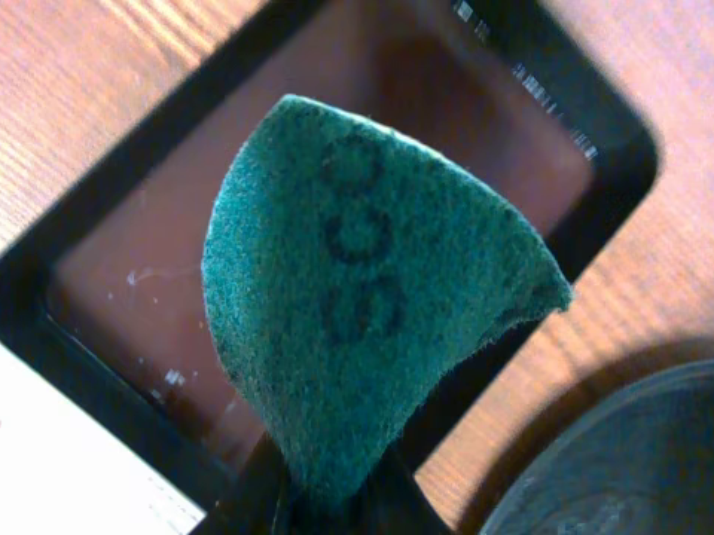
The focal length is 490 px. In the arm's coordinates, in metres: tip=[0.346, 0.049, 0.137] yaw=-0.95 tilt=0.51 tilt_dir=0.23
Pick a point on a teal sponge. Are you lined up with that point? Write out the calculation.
Teal sponge: at (363, 297)
Going straight down, the gripper lands at: (318, 439)
Offset right in the picture ≈ 0.000 m
Offset up in the picture ≈ 0.029 m
Picture right, in the arm's axes = (cos(yaw), sin(yaw)) = (cos(-0.95), sin(-0.95)) = (0.582, -0.813)
Picture up, in the arm's axes = (-sin(yaw), cos(yaw)) = (0.813, 0.582)
Move = offset right × picture right + offset up × picture up = 0.000 × (0.582, -0.813) + 0.029 × (0.813, 0.582) = (0.024, 0.017) m
Goal = tip + move = (0.346, 0.049) + (0.024, 0.017) = (0.370, 0.066) m
Distance to move = √(0.024² + 0.017²) = 0.029 m
Lined up (within 0.02 m)? 0.029 ≥ 0.02, so no
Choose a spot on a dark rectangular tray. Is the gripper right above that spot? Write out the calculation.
Dark rectangular tray: at (39, 297)
Going straight down, the gripper lands at: (318, 439)
Offset right in the picture ≈ -0.099 m
Offset up in the picture ≈ 0.020 m
Picture right, in the arm's axes = (cos(yaw), sin(yaw)) = (cos(-0.95), sin(-0.95)) = (0.582, -0.813)
Picture up, in the arm's axes = (-sin(yaw), cos(yaw)) = (0.813, 0.582)
Move = offset right × picture right + offset up × picture up = -0.099 × (0.582, -0.813) + 0.020 × (0.813, 0.582) = (-0.041, 0.092) m
Goal = tip + move = (0.346, 0.049) + (-0.041, 0.092) = (0.305, 0.141) m
Distance to move = √((-0.041)² + 0.092²) = 0.101 m
Lined up (within 0.02 m)? 0.101 ≥ 0.02, so no
